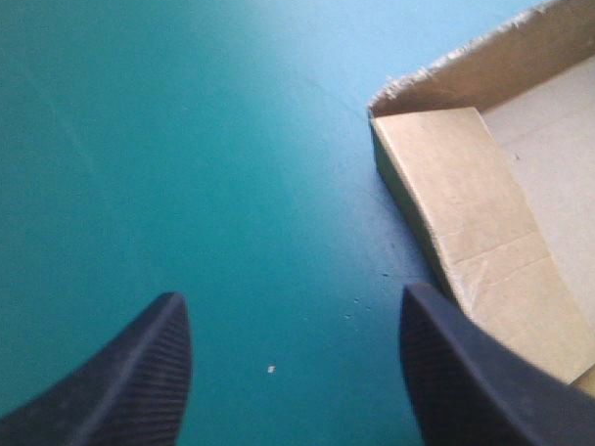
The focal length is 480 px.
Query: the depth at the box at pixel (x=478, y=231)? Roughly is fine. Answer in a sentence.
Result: Seen from the camera, the box at pixel (x=478, y=231) lies at a depth of 29 cm.
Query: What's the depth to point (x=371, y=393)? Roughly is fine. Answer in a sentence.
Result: The distance between the lens and point (x=371, y=393) is 36 cm.
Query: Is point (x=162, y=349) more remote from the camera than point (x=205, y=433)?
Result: no
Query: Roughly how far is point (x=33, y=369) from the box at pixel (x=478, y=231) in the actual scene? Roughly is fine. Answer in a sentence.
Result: The actual distance between point (x=33, y=369) and the box at pixel (x=478, y=231) is close to 37 cm.
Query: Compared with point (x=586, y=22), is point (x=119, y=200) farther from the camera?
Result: yes
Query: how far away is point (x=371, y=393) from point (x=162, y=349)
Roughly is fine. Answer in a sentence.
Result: A string stretched from point (x=162, y=349) to point (x=371, y=393) would measure 29 cm.
